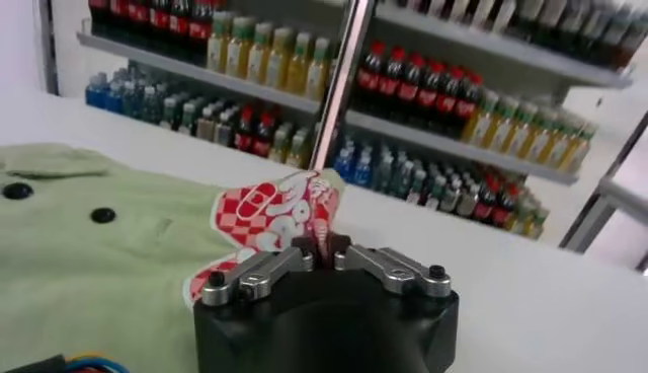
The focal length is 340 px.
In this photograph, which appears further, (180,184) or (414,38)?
(414,38)

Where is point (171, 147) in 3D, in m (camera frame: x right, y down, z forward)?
(-0.184, -0.050, 0.393)

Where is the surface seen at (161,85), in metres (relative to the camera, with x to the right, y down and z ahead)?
(-0.658, -0.414, 1.321)

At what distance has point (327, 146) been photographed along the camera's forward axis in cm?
113.7

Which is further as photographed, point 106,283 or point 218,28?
point 218,28

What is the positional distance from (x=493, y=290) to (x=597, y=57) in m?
1.234

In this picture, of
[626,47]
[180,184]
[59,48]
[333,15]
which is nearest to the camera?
[180,184]

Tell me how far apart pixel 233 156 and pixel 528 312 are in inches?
13.71

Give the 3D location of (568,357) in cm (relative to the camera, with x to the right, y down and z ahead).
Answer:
(18.5, 12.8, 25.6)

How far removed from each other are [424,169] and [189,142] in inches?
42.98

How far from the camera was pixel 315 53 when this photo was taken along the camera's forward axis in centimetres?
116.3

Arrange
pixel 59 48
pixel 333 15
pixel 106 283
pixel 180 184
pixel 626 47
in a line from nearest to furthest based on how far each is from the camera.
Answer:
1. pixel 106 283
2. pixel 180 184
3. pixel 626 47
4. pixel 333 15
5. pixel 59 48

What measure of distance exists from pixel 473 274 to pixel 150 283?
0.279 m

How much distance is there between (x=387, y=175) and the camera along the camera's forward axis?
1272mm

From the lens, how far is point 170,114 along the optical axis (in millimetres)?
1270

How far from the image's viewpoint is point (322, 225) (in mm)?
252

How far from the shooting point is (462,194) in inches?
49.98

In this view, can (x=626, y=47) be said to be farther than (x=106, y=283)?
Yes

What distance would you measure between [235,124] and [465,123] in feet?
2.795

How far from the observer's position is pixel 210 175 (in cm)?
35.7

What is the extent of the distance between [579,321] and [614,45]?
3.949 feet

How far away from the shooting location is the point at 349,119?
1.180 m

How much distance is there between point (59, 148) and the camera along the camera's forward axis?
1.041ft
